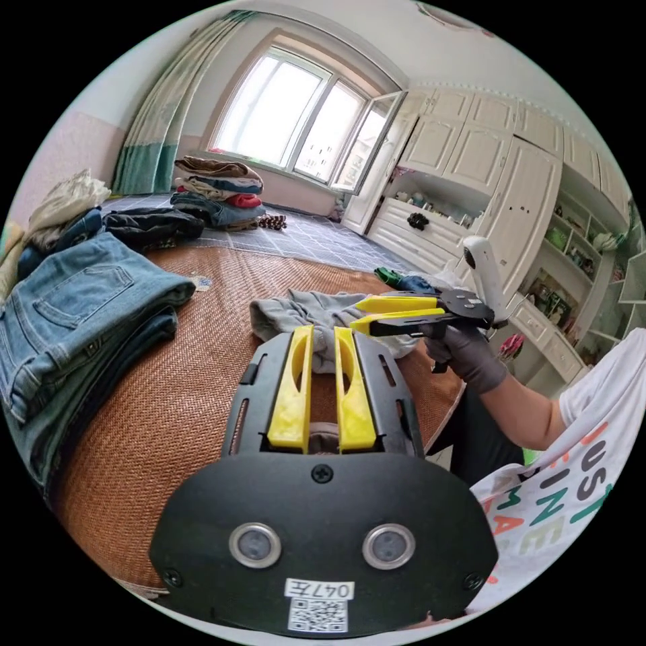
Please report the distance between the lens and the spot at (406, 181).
221.9 centimetres

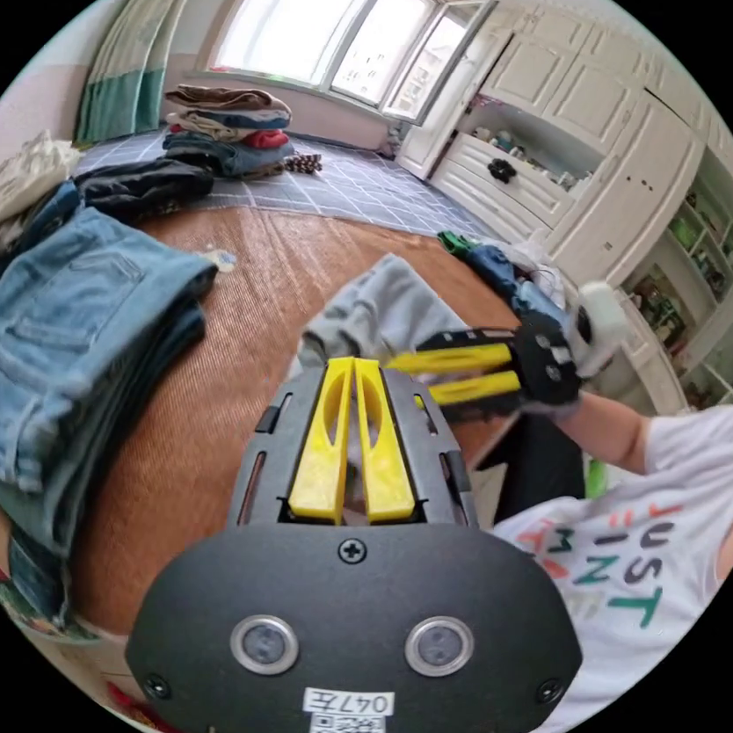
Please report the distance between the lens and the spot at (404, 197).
161.2 centimetres

